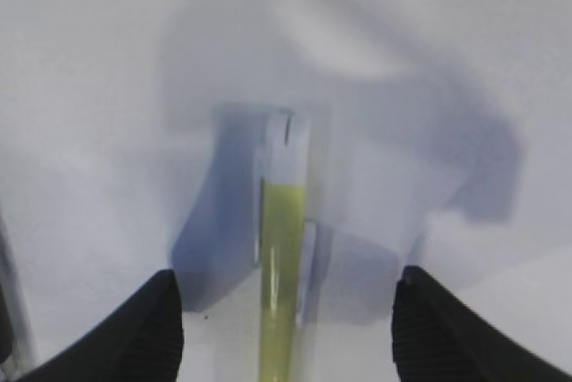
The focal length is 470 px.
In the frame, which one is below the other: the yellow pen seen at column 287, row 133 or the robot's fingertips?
the robot's fingertips
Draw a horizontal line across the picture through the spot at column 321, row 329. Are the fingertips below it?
no
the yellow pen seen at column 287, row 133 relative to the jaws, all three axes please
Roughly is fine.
right 0 centimeters; up 4 centimeters; back 1 centimeter
